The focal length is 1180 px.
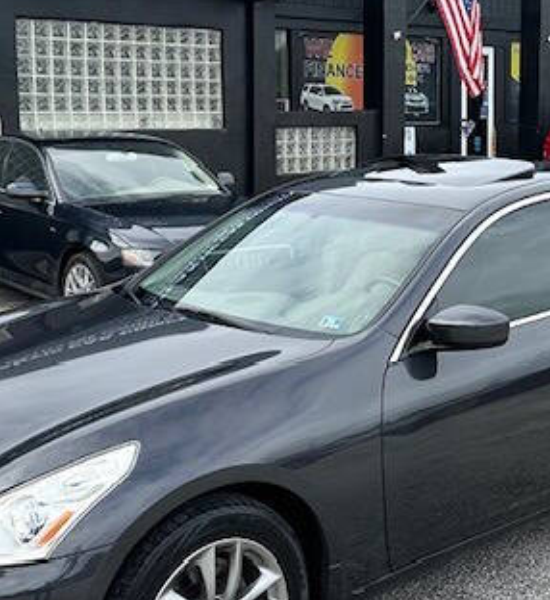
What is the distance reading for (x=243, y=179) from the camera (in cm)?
1487

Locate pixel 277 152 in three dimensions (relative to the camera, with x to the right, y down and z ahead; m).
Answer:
(0.04, -1.85, 15.08)

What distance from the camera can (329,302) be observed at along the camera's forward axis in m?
3.95

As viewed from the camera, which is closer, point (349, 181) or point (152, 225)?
point (349, 181)

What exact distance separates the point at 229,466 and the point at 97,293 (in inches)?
71.2

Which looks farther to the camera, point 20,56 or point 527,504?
point 20,56

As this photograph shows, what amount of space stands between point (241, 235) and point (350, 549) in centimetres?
158

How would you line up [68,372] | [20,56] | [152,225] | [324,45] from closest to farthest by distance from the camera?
[68,372] → [152,225] → [20,56] → [324,45]

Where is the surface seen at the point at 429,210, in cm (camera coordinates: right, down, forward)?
(56, -32, 425)

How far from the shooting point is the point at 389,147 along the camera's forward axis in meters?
15.7

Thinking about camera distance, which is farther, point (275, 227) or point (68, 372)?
point (275, 227)

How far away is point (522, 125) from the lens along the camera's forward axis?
1846cm

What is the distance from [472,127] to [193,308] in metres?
16.8

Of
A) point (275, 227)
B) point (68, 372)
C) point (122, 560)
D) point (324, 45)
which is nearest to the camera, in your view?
point (122, 560)

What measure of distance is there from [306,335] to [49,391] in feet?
2.74

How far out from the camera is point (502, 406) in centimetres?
390

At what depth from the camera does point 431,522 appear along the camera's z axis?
3.70 m

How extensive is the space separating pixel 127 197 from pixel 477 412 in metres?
5.96

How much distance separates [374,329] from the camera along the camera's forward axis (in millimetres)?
3708

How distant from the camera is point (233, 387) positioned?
133 inches

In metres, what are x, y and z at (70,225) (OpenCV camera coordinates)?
(-1.52, -0.54, 8.85)

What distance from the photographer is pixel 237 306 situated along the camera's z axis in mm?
4120

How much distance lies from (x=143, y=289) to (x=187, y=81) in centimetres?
1016
